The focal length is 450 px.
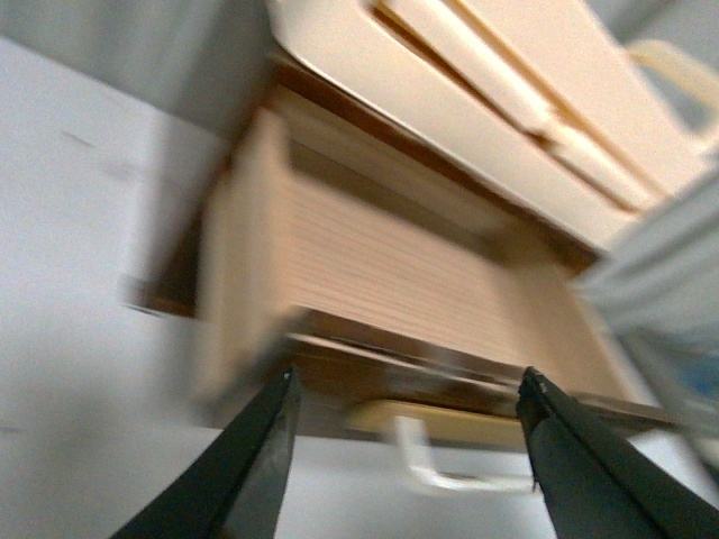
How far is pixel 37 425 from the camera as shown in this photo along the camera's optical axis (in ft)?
0.816

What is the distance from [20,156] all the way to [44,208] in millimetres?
55

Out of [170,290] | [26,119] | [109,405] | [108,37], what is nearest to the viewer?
[109,405]

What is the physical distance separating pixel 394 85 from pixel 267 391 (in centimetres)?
20.1

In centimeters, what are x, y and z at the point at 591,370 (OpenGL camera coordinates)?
(18.7, -7.6, -35.9)

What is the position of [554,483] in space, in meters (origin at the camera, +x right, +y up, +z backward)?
(0.037, -0.040, -0.085)

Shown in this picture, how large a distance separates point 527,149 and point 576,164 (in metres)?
0.044

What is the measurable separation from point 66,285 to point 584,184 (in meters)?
0.373

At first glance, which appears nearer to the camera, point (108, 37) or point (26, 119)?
point (26, 119)

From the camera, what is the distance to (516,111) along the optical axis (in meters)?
0.266

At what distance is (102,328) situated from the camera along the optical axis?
30.3cm

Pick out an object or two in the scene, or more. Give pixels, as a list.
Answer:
- handle [449, 481]

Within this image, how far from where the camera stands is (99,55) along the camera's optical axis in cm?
45.4

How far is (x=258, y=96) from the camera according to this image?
240 millimetres

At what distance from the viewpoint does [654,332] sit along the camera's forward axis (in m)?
0.886

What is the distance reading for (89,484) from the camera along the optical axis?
0.247m

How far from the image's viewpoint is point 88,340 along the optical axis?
29.3 centimetres

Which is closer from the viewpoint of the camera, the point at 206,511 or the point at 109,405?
the point at 206,511
